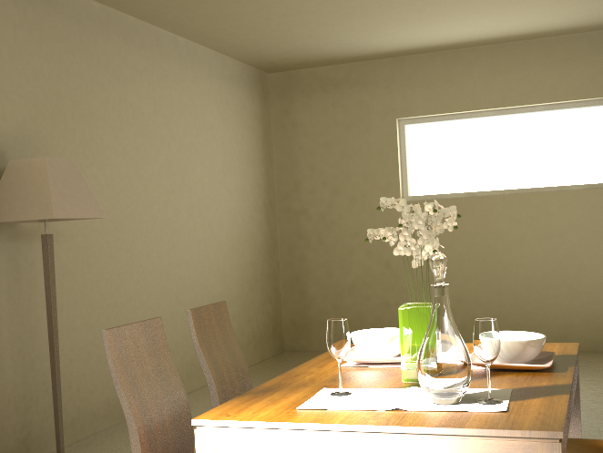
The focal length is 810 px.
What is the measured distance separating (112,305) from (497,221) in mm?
3953

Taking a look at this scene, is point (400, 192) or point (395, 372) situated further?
point (400, 192)

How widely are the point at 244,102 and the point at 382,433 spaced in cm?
628

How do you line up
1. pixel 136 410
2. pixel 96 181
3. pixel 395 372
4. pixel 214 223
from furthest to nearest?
pixel 214 223, pixel 96 181, pixel 395 372, pixel 136 410

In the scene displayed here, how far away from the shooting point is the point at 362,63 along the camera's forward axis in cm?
833

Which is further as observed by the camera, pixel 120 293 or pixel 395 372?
pixel 120 293

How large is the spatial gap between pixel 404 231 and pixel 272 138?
623cm

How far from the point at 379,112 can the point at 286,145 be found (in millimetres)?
1065

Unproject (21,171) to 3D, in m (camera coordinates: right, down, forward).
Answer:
(-1.55, -0.30, 4.48)

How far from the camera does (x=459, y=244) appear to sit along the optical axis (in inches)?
315

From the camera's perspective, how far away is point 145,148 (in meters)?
6.26

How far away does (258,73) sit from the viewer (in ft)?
27.6

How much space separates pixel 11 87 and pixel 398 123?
438 cm

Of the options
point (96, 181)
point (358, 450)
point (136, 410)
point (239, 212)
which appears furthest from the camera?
point (239, 212)

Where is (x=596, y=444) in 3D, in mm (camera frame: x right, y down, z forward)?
(1059, 782, 2879)

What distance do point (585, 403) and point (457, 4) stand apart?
3150 mm

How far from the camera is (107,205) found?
574 cm

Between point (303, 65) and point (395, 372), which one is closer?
point (395, 372)

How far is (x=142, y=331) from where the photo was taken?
282cm

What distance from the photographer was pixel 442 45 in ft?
25.5

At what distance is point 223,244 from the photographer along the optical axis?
7444 mm

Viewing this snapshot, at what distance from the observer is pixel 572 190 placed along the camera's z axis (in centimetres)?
763

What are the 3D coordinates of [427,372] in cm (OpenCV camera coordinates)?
(35, 40, 223)
